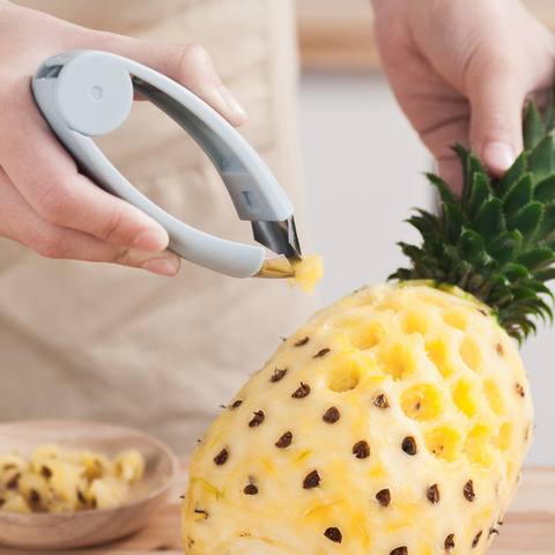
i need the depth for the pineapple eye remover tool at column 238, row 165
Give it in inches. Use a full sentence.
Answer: The distance from the camera to the pineapple eye remover tool at column 238, row 165 is 15.9 in.
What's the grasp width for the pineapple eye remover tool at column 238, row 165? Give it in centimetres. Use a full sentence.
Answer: The pineapple eye remover tool at column 238, row 165 measures 4.6 cm across.
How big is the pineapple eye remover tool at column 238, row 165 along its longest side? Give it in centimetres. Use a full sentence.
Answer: Taking its longest dimension, the pineapple eye remover tool at column 238, row 165 measures about 12.0 cm.
